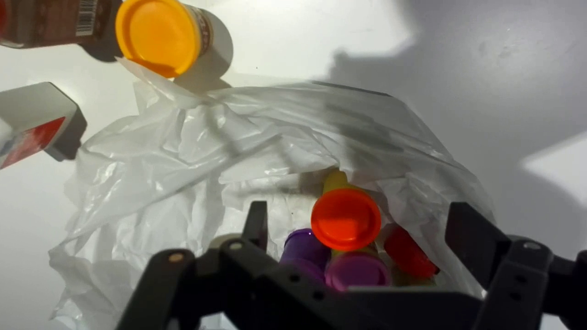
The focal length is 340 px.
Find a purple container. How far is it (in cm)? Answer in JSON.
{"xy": [357, 269], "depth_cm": 26.7}
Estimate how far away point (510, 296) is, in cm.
8.5
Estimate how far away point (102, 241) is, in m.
0.269
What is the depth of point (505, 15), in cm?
22.9
